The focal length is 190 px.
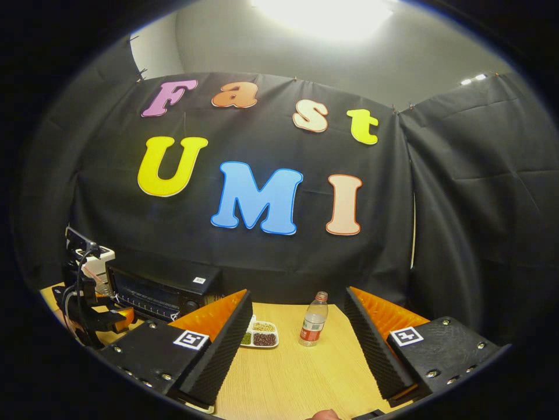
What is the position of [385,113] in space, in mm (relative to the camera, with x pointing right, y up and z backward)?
(616, 667, -844)

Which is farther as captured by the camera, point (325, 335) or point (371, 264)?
point (371, 264)

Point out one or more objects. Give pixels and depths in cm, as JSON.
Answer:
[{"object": "dish", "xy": [258, 335], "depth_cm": 42.4}, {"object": "oven", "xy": [165, 289], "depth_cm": 35.0}]

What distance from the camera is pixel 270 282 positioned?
0.666 metres

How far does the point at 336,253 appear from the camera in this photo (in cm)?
69.3

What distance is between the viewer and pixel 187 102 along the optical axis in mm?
655

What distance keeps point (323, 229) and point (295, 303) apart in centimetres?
36.7

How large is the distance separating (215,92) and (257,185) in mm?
584

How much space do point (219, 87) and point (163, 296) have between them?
971 mm

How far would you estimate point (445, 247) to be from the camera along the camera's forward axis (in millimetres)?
514

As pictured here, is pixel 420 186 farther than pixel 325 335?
Yes

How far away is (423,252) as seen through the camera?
614 mm

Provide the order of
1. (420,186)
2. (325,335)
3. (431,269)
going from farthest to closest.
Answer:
1. (420,186)
2. (431,269)
3. (325,335)

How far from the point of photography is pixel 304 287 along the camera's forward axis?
679 mm

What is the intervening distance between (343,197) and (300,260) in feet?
1.076

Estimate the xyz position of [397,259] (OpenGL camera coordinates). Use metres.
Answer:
(0.527, -0.253, -0.686)

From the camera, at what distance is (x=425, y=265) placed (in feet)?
1.918

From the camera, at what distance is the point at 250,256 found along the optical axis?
2.159ft
